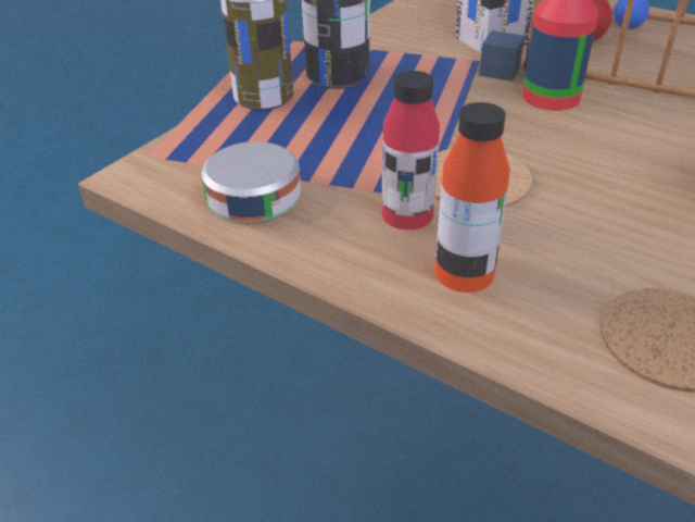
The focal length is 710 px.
* **distance from camera to the can at x=251, y=182:** 59.9 cm
* **closer to viewer the block at x=501, y=56 vs the bottle at x=409, y=152:** the bottle
* **depth to pixel x=474, y=29:** 86.8 cm
